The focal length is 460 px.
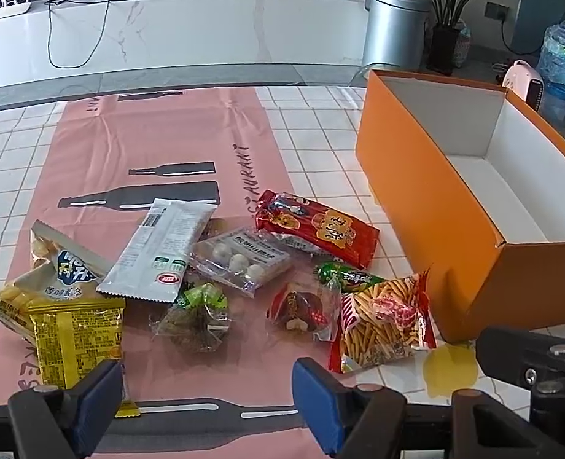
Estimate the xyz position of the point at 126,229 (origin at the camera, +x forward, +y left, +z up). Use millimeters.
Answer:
(434, 153, 1)

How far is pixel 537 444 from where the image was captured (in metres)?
0.072

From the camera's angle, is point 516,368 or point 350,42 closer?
point 516,368

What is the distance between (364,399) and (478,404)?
27 mm

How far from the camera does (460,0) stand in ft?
6.294

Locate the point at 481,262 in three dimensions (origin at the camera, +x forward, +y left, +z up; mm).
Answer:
(327, -154, -23)

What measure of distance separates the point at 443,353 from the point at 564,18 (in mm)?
2852

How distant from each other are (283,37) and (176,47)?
45.1 cm

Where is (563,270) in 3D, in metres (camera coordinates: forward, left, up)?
(0.339, -0.244, -0.030)

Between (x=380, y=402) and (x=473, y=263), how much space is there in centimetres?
27.5

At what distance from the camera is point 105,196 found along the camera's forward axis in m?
0.475

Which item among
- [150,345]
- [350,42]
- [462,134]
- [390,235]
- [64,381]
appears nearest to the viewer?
[64,381]

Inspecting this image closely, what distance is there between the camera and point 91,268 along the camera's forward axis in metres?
0.350

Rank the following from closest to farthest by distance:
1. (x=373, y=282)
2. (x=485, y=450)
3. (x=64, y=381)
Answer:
1. (x=485, y=450)
2. (x=64, y=381)
3. (x=373, y=282)

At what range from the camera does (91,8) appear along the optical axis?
5.034 feet

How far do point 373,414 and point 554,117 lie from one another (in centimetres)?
239.8

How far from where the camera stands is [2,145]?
21.40 inches

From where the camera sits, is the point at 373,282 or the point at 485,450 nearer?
the point at 485,450

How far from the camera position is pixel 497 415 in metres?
0.085

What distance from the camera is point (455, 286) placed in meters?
0.363

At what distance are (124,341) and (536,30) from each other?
9.445 feet

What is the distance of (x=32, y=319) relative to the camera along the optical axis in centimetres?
28.3
